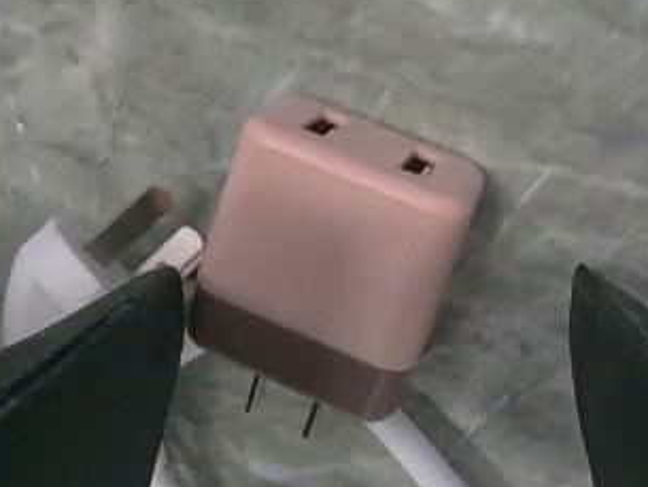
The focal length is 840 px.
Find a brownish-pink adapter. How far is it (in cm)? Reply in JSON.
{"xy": [338, 228], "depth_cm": 13.5}
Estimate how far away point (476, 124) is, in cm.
15.1
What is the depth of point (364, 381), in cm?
14.2
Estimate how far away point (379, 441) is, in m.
0.179
